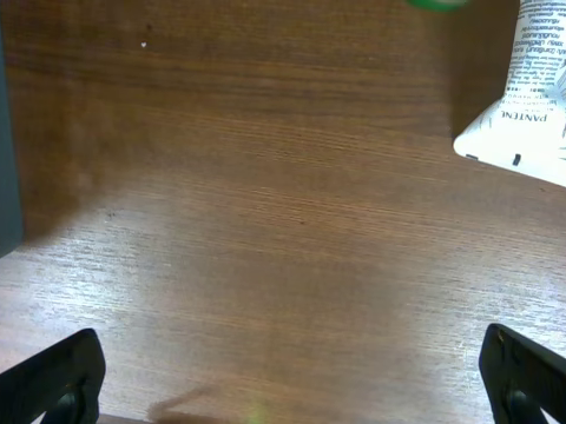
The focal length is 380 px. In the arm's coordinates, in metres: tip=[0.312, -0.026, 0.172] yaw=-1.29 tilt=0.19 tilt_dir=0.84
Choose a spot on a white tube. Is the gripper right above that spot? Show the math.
White tube: at (527, 136)
Where the gripper would land: (319, 185)
Offset right in the image ≈ 0.113 m
Offset up in the image ≈ 0.041 m
Image right, in the arm's axes = (cos(yaw), sin(yaw)) = (cos(-1.29), sin(-1.29)) = (0.277, -0.961)
Image up, in the arm's axes = (-sin(yaw), cos(yaw)) = (0.961, 0.277)
Move = offset right × image right + offset up × image up = 0.113 × (0.277, -0.961) + 0.041 × (0.961, 0.277) = (0.071, -0.097) m
Target = tip + move = (0.312, -0.026) + (0.071, -0.097) = (0.383, -0.123) m
Length of the move = √(0.071² + (-0.097)²) = 0.120 m
Lined up (within 0.02 m)? 0.120 ≥ 0.02, so no
